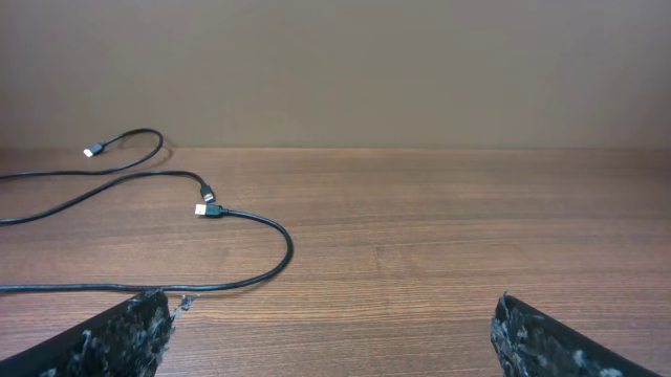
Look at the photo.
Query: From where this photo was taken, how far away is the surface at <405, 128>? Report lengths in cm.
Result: Depth: 62.0 centimeters.
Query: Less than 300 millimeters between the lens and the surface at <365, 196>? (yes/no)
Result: No
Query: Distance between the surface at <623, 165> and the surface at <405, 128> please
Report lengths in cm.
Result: Best guess: 39.0 centimeters.
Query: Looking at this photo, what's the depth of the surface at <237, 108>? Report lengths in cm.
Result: 58.5 centimeters or so.
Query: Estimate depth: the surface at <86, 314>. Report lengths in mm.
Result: Looks like 292 millimeters.
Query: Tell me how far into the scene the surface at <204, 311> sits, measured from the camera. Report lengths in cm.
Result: Maybe 30.1 centimeters.
